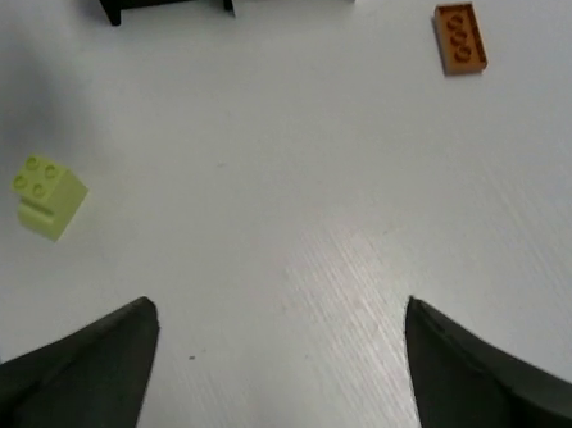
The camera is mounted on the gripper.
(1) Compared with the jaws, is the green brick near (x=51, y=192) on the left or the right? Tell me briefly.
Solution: Looks like left.
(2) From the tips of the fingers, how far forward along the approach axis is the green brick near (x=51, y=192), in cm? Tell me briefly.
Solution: Close to 18 centimetres.
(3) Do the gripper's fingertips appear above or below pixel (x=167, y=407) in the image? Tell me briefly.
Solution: The gripper's fingertips appear above pixel (x=167, y=407) in the image.
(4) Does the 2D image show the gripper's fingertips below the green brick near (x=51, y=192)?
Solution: Yes.
